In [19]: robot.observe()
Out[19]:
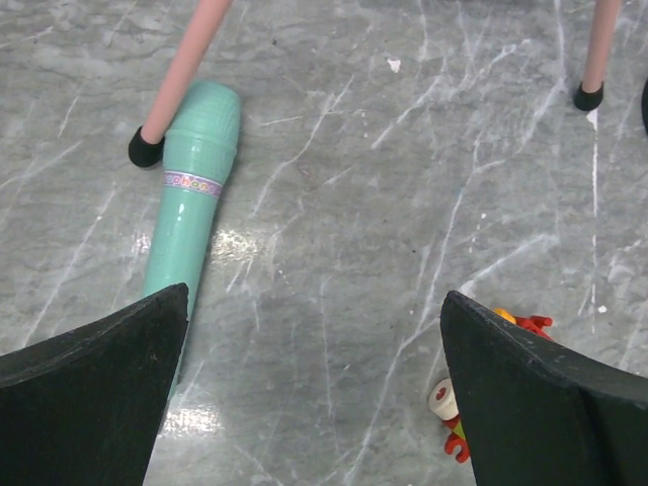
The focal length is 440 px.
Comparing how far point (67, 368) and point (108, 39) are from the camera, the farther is point (108, 39).
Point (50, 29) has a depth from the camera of 30.1 cm.
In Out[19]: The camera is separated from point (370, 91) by 33.4 cm.
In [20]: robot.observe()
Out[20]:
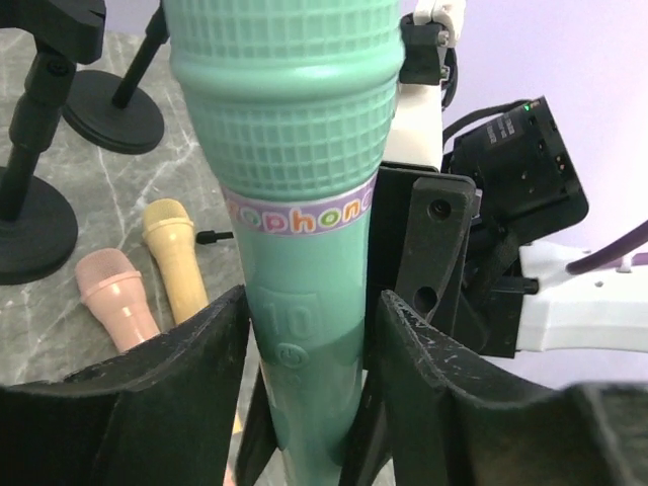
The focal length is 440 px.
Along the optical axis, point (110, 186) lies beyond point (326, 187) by 36.7 cm.
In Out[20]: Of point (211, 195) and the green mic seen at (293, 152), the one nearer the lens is the green mic seen at (293, 152).
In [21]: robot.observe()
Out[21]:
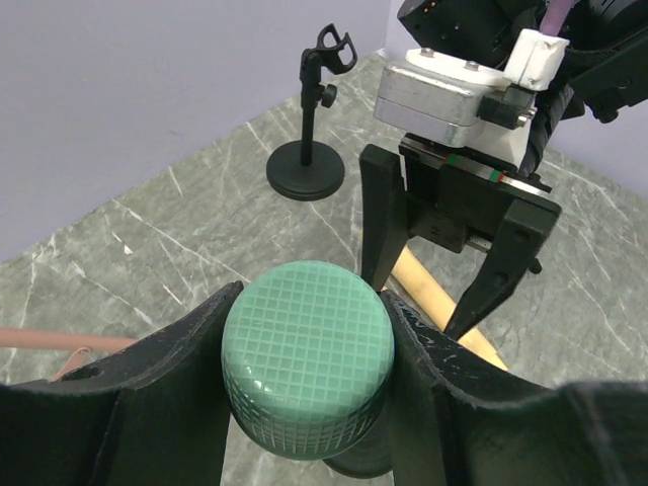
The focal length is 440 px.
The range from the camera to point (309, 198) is 61.9 cm.
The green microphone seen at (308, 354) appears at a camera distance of 8.9 cm.
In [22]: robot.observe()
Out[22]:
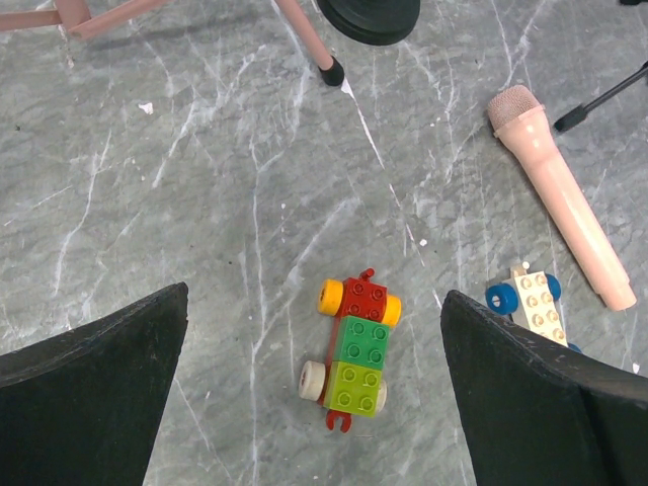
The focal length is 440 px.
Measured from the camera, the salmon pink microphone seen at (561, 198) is 40.5 cm away.
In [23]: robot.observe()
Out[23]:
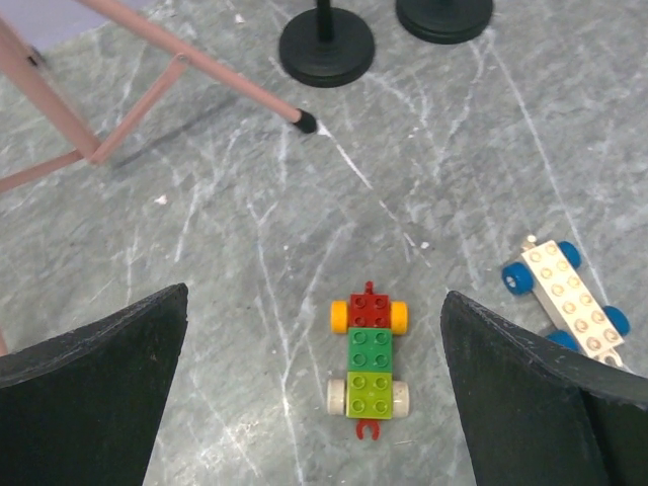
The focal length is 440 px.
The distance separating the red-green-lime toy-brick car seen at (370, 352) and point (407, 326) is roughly 6.6 cm.
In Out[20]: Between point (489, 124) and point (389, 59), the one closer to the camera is point (389, 59).
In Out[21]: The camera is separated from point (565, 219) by 62.7 cm.
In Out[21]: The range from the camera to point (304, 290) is 9.7 cm.
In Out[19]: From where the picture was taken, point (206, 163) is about 27.1 cm away.
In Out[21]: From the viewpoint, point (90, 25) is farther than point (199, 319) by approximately 36.0 cm.
